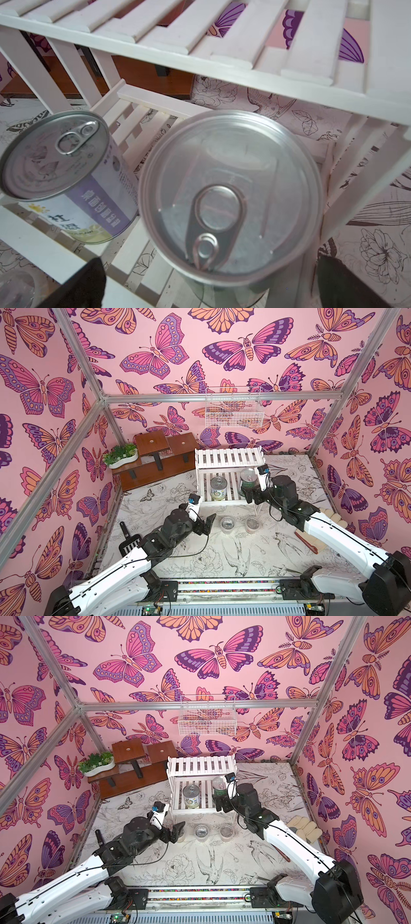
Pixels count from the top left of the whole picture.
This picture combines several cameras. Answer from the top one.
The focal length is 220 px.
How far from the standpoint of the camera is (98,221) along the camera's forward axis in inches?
7.05

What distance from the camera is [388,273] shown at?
283mm

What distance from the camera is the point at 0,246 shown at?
1.157 feet

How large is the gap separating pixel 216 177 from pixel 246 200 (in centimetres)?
1.6

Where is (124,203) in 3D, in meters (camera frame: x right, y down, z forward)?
(-0.069, 0.039, 0.193)

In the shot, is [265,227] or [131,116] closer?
[265,227]

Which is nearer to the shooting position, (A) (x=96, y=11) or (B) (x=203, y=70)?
(B) (x=203, y=70)

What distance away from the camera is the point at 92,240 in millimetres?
196

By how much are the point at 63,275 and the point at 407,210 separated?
0.43 meters

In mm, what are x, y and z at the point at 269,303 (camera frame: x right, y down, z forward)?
(48, 103, 168)

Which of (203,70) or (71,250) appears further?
(71,250)

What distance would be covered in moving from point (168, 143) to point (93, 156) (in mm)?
78

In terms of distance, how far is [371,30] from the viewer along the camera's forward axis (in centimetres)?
9.9

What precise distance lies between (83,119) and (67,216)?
2.75 inches

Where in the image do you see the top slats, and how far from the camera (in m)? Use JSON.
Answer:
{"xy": [210, 19], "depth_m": 0.115}

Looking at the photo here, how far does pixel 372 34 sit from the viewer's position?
98mm

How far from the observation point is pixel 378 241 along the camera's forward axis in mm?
304

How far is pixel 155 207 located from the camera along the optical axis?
0.300 ft
